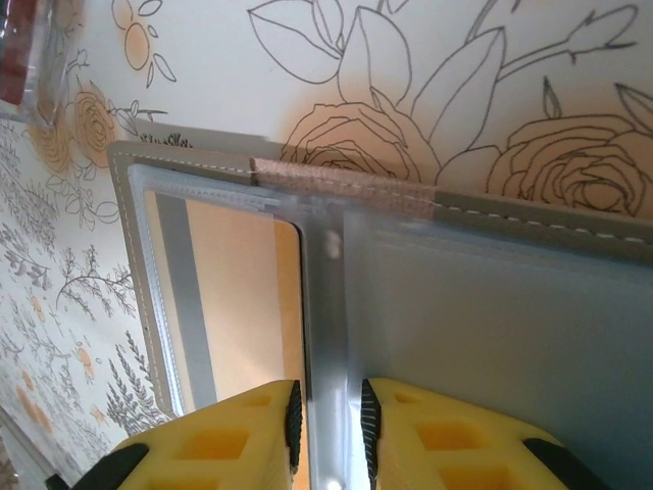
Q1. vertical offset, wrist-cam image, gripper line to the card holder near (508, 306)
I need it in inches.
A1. 1.5 inches up

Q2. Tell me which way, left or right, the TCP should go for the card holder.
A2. right

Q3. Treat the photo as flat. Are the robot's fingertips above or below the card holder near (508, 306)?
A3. below

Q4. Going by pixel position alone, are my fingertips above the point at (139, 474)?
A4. yes

